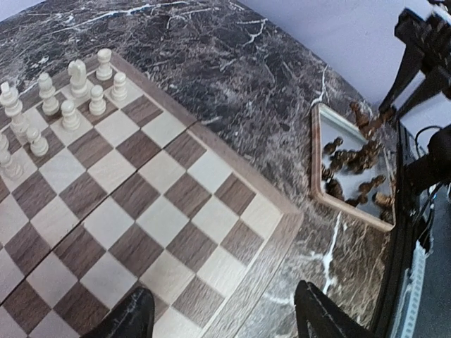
Suppose you drive the end effector forward by 6 inches. Would you still come up short of the board located at (138, 197)? Reply YES or NO. Answer: NO.
Say whether the board located at (138, 197) is left of the gripper. Reply YES or NO. Answer: YES.
